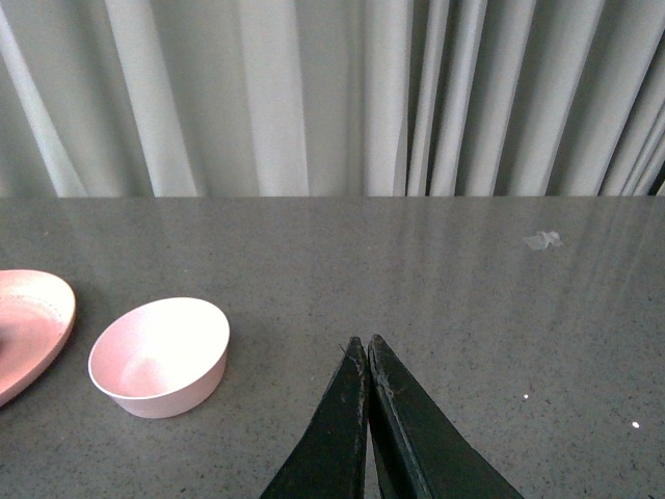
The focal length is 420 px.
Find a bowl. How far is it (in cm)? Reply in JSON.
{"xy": [158, 361], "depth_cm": 39.8}
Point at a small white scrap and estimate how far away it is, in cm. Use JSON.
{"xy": [538, 241], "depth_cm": 58.8}
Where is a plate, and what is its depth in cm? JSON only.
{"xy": [37, 301], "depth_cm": 47.0}
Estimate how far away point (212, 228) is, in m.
0.625
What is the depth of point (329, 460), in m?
0.062
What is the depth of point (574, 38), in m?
0.547
